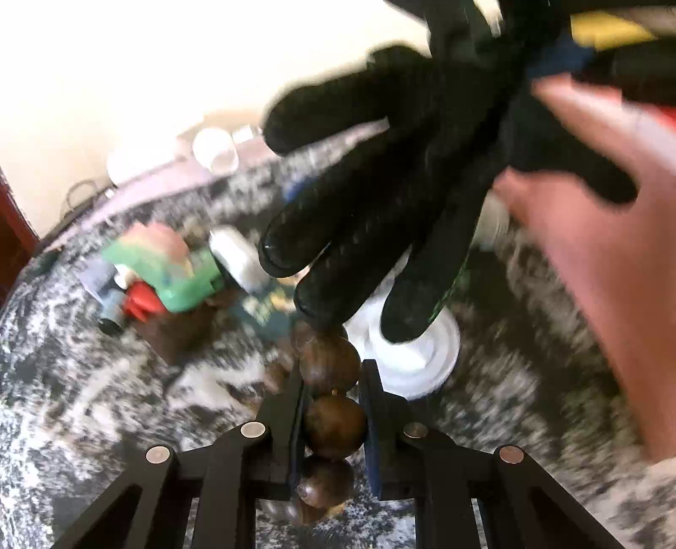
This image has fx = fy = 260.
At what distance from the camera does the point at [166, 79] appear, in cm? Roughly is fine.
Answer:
42 cm
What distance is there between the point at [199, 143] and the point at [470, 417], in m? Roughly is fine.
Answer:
0.45 m
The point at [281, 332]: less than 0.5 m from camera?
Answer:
yes
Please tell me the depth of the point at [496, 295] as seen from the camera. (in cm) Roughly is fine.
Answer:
21 cm
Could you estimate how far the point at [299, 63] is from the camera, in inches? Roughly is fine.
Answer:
18 in
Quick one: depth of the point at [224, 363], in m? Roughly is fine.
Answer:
0.19 m
